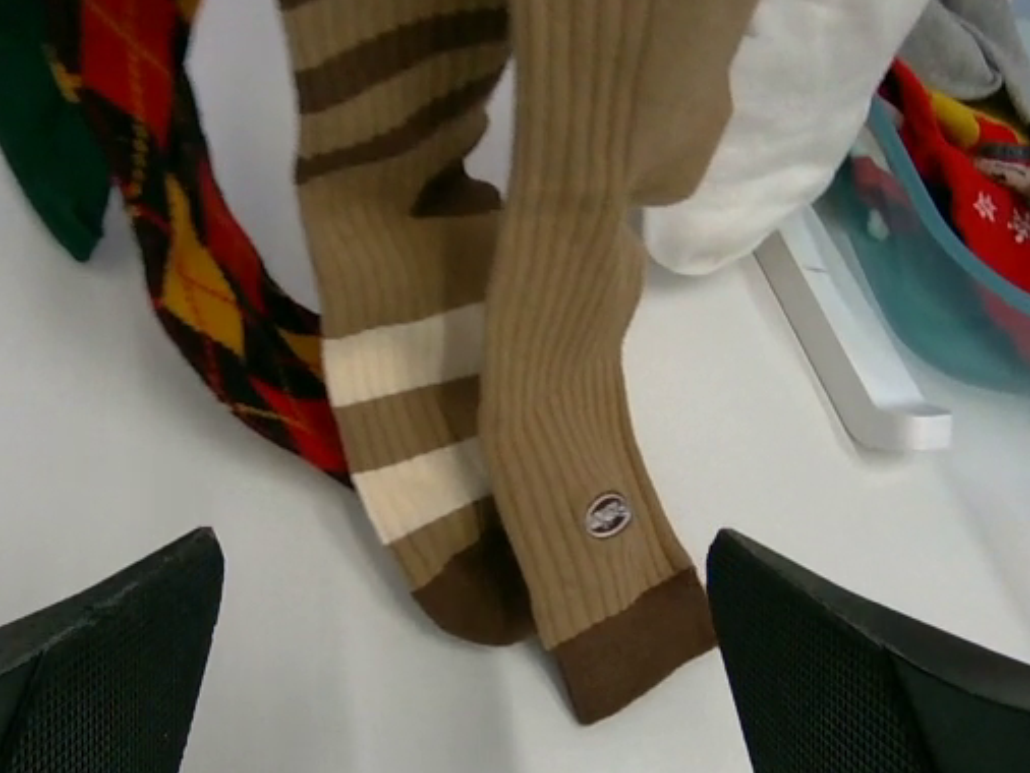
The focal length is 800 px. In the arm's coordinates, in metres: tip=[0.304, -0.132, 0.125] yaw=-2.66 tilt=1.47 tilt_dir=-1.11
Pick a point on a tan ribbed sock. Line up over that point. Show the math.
Tan ribbed sock: at (623, 47)
Spot straight below the gripper: (383, 719)
Gap right in the image ~ 0.026 m
Gap up in the image ~ 0.108 m
Image right, in the arm's axes = (cos(yaw), sin(yaw)) = (cos(-2.66), sin(-2.66)) = (-0.886, -0.463)
Image up, in the arm's axes = (-sin(yaw), cos(yaw)) = (0.463, -0.886)
Move = gap right * image right + gap up * image up = 0.026 * (-0.886, -0.463) + 0.108 * (0.463, -0.886) = (0.027, -0.108) m
Target = tip + move = (0.304, -0.132) + (0.027, -0.108) = (0.331, -0.240) m
Length of the move = sqrt(0.027**2 + (-0.108)**2) = 0.111 m
Lined up to begin with (within 0.02 m)? 0.111 >= 0.02, so no
